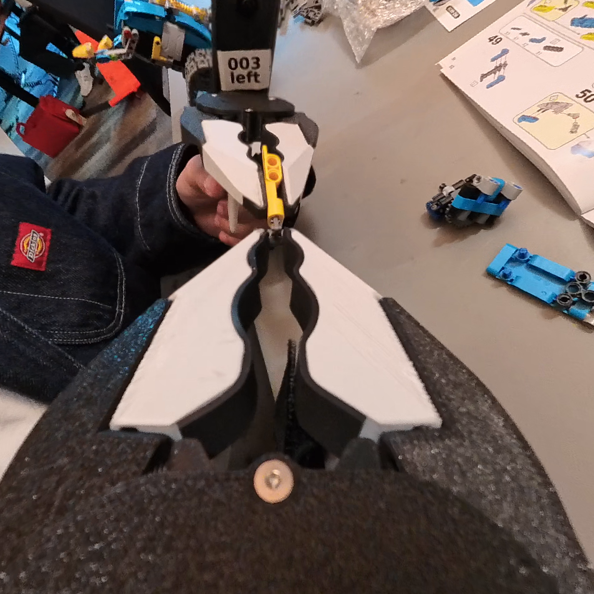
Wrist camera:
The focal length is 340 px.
Seen from the camera, pixel [39, 378] lies at a depth of 22.5cm.
The camera sees pixel [429, 155] at a depth of 28.1cm.
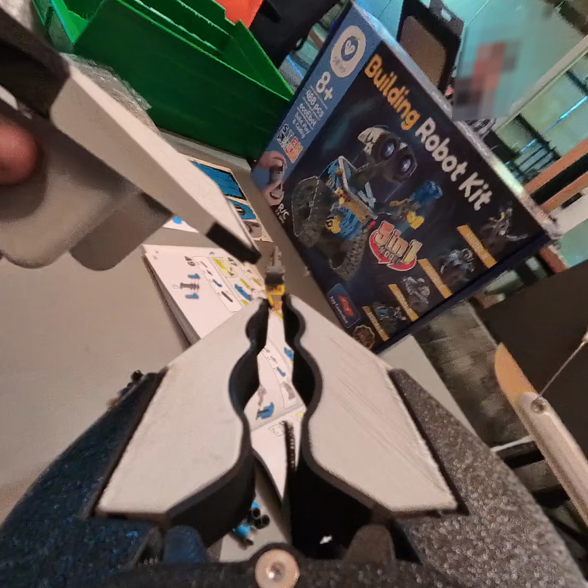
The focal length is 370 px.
Seen from the camera, pixel [436, 71] lies at a depth of 178.3cm.
The camera sees pixel [473, 356] at a depth of 301.5cm.
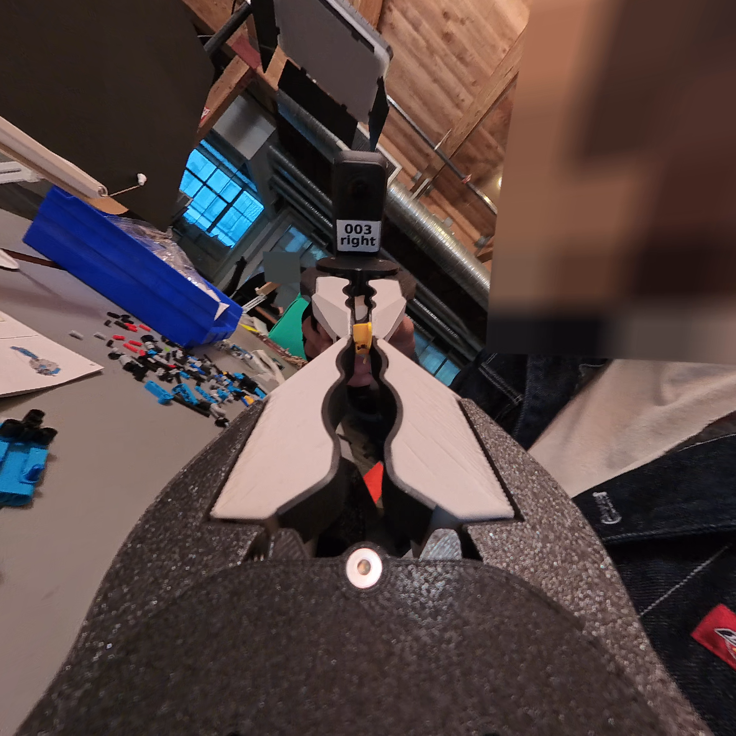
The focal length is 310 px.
Seen from the camera, pixel [455, 408] lies at a depth of 9.2cm.
The camera sees pixel [249, 447] at a depth of 7.8cm.
